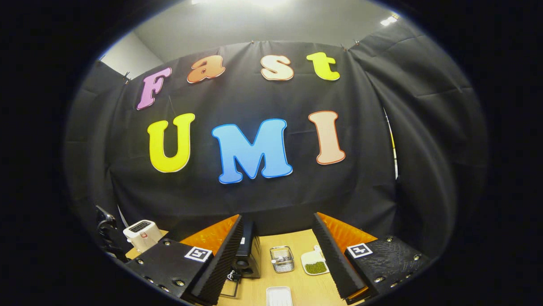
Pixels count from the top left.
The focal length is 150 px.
Tell me the distance from the viewpoint to the spot at (272,243).

Roughly 54.8 cm from the viewpoint.

Tell me the distance from the viewpoint to the spot at (302,182).

Roughly 65.9 cm from the viewpoint.

Tell me the distance from the viewpoint to the spot at (271,255).

Roughly 39.5 cm from the viewpoint.

Tell me the distance from the viewpoint to the spot at (188,117).

Roughly 61.7 cm from the viewpoint.

Tell me the distance from the viewpoint to the spot at (356,97).

Roughly 69.4 cm from the viewpoint.

Tell me the distance from the viewpoint to the spot at (242,73).

Roughly 66.5 cm from the viewpoint.

How far from the spot at (356,97) is the spot at (188,117)?

Estimated: 94.9 cm.

